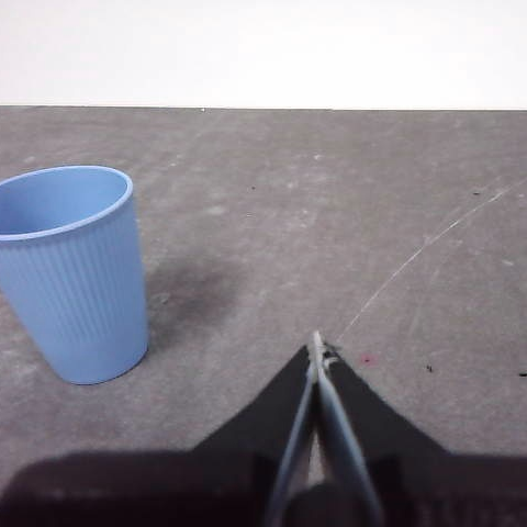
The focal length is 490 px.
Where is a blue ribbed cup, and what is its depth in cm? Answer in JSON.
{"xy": [53, 231], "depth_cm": 22.8}
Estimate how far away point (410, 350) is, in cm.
30.4
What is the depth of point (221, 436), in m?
0.083
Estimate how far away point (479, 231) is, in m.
0.423
